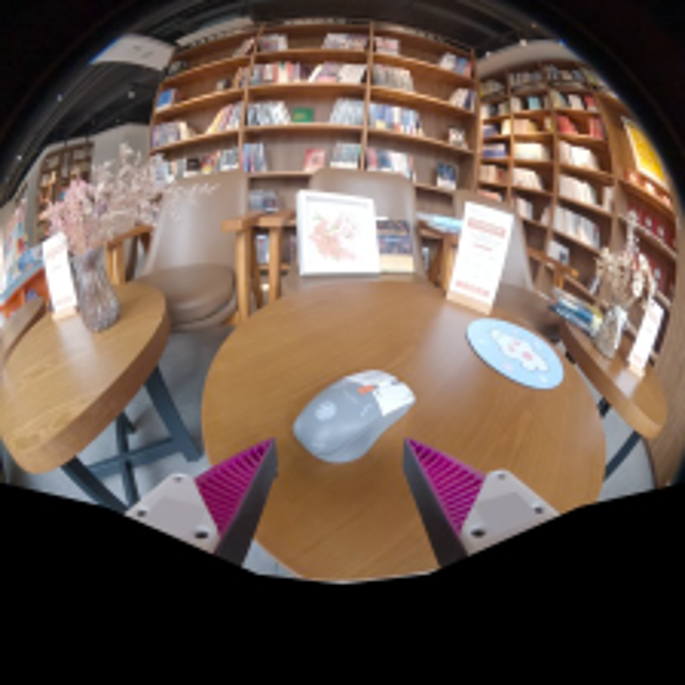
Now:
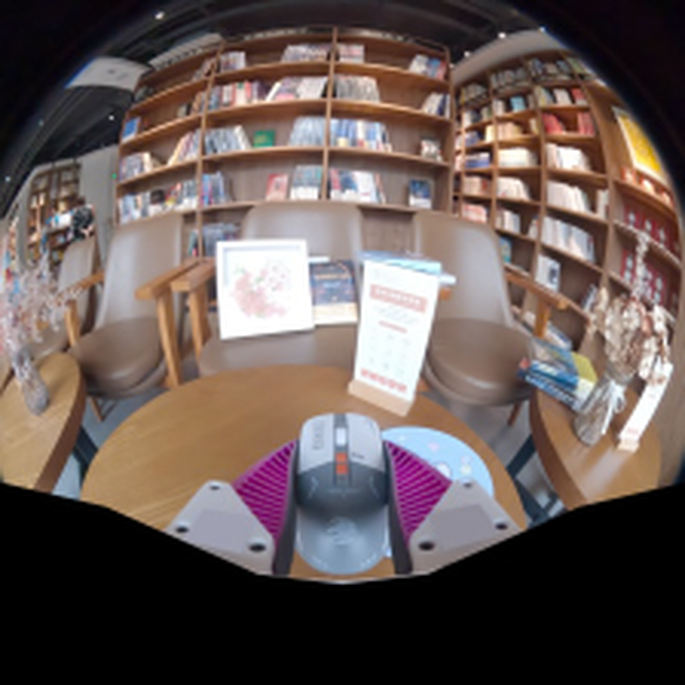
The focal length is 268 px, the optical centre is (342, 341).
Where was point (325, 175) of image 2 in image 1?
[363, 153]
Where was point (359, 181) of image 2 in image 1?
[394, 161]
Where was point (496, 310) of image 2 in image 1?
[520, 277]
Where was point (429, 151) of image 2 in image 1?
[456, 139]
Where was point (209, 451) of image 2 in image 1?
[360, 325]
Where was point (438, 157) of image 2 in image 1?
[464, 145]
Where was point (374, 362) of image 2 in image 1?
[467, 274]
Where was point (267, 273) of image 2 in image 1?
[341, 223]
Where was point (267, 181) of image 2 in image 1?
[305, 155]
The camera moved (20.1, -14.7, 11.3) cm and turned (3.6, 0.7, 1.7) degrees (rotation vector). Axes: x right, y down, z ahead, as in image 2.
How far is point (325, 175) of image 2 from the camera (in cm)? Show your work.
In image 1: (363, 153)
Lens distortion: too large to triangulate
Estimated depth ~ 147.1 cm
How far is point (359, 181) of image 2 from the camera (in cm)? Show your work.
In image 1: (394, 161)
Lens distortion: too large to triangulate
Estimated depth ~ 151.7 cm
